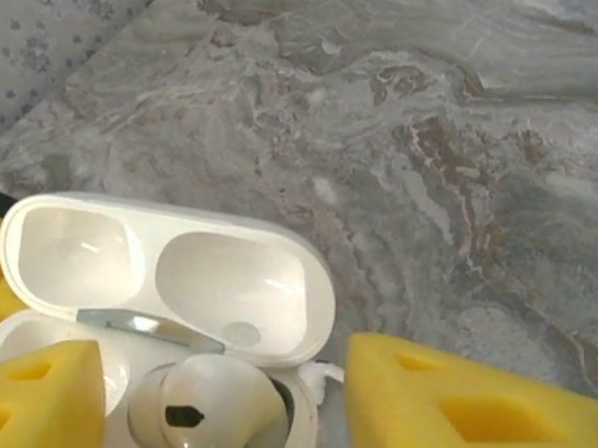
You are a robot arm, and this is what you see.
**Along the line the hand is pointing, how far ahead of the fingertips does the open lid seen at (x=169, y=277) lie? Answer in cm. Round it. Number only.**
1

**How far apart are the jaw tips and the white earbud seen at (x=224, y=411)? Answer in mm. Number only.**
9

